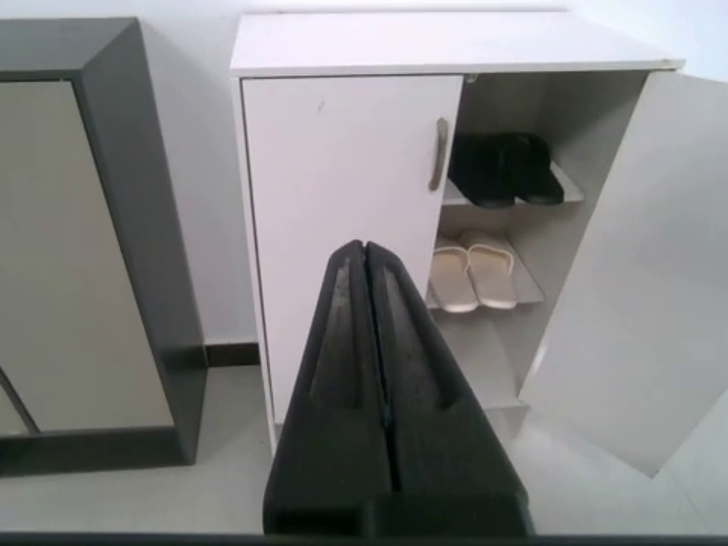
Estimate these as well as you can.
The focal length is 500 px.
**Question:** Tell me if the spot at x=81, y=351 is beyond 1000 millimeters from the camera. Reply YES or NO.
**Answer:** NO

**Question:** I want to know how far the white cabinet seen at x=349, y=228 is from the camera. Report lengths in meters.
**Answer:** Approx. 0.642 meters

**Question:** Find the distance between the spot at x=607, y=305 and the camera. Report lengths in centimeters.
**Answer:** Approx. 75.7 centimeters

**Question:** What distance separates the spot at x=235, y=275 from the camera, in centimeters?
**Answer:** Approx. 100.1 centimeters

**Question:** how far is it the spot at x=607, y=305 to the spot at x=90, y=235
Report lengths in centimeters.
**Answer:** Approx. 71.1 centimeters

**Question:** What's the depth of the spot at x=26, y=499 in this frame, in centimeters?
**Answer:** Approx. 87.7 centimeters

